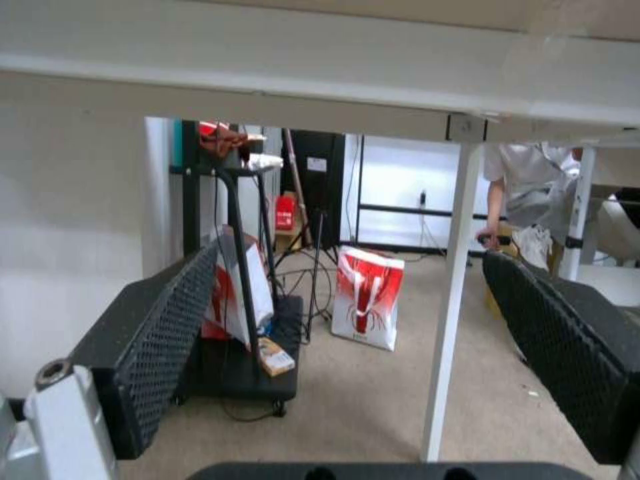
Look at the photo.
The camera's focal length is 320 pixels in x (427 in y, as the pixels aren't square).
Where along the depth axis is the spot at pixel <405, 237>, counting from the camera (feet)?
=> 9.9 feet
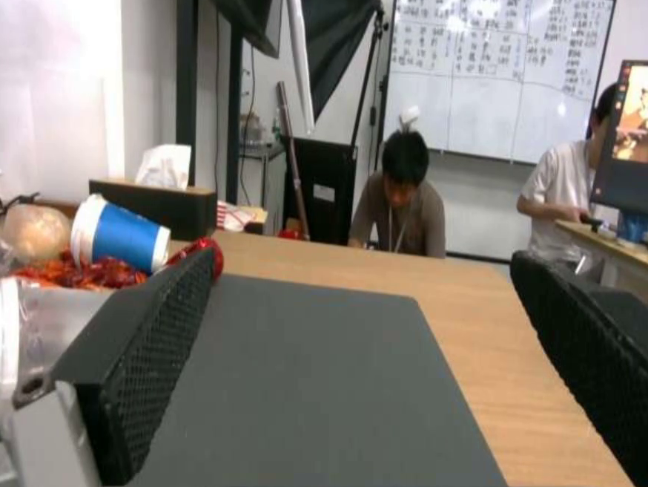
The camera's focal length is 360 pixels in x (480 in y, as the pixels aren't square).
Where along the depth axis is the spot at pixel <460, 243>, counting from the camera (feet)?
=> 9.8 feet
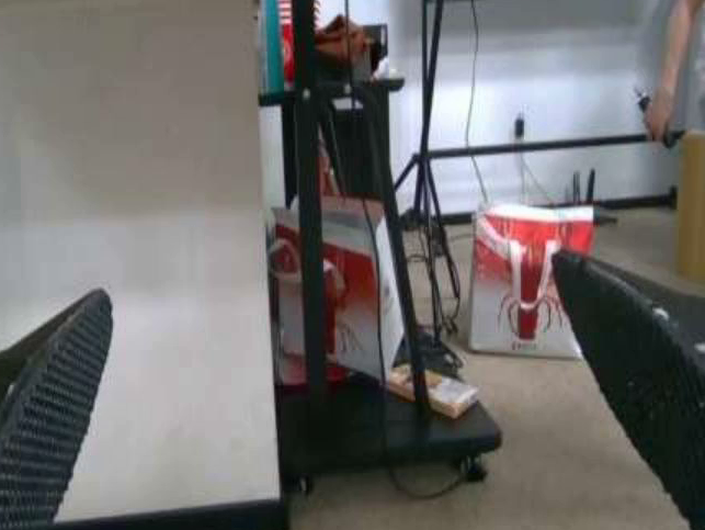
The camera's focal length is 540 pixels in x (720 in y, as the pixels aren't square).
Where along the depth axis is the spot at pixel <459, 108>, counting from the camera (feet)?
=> 9.9 feet
